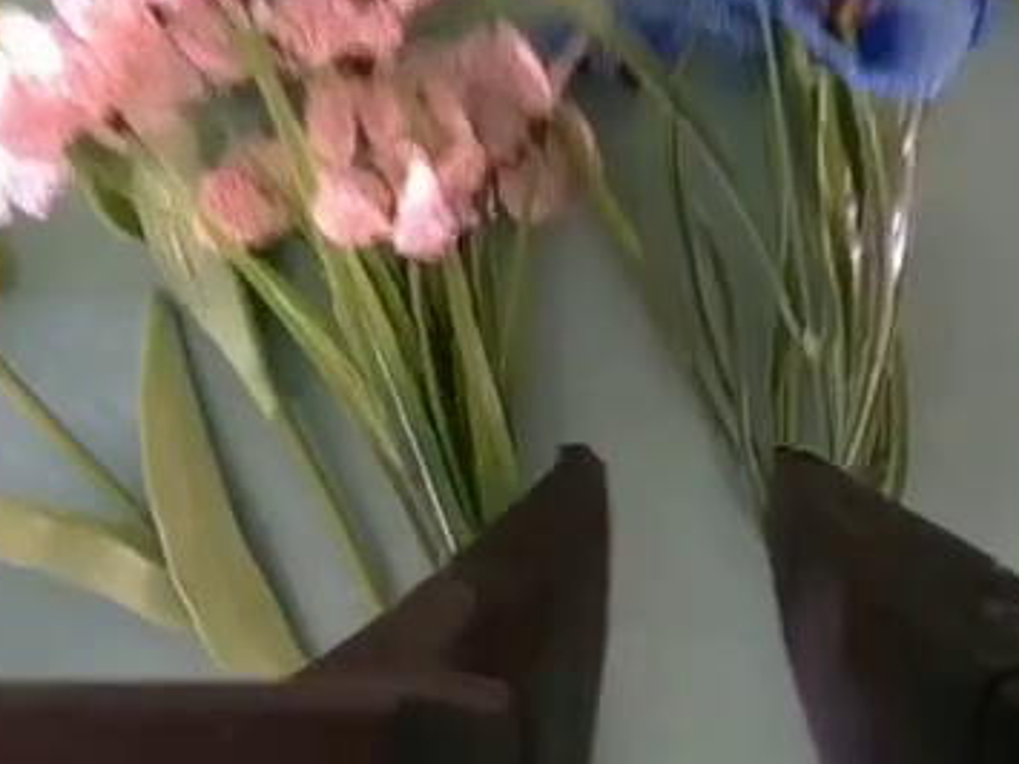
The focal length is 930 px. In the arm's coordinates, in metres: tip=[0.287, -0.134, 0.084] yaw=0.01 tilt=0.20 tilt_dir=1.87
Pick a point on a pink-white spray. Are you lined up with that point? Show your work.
Pink-white spray: pixel (351, 33)
Going straight down, the gripper lands at: (681, 349)
Error right in the picture ≈ -0.056 m
Error up in the picture ≈ 0.061 m
Picture right, in the arm's axes = (cos(yaw), sin(yaw)) = (cos(0.01), sin(0.01)) = (1.000, 0.010)
Picture up, in the arm's axes = (-sin(yaw), cos(yaw)) = (-0.010, 1.000)
Move = error right × picture right + error up × picture up = -0.056 × (1.000, 0.010) + 0.061 × (-0.010, 1.000) = (-0.057, 0.060) m
New position = tip + move = (0.287, -0.134) + (-0.057, 0.060) = (0.230, -0.074) m
Distance to move = √((-0.057)² + 0.060²) = 0.083 m
Lined up (within 0.02 m)? 0.083 ≥ 0.02, so no
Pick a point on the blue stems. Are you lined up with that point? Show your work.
Blue stems: pixel (830, 377)
Going straight down, the gripper lands at: (681, 349)
Error right in the picture ≈ 0.028 m
Error up in the picture ≈ -0.001 m
Picture right, in the arm's axes = (cos(yaw), sin(yaw)) = (cos(0.01), sin(0.01)) = (1.000, 0.010)
Picture up, in the arm's axes = (-sin(yaw), cos(yaw)) = (-0.010, 1.000)
Move = error right × picture right + error up × picture up = 0.028 × (1.000, 0.010) + (-0.001) × (-0.010, 1.000) = (0.028, -0.001) m
New position = tip + move = (0.287, -0.134) + (0.028, -0.001) = (0.315, -0.135) m
Distance to move = √(0.028² + (-0.001)²) = 0.028 m
Lined up (within 0.02 m)? 0.028 ≥ 0.02, so no
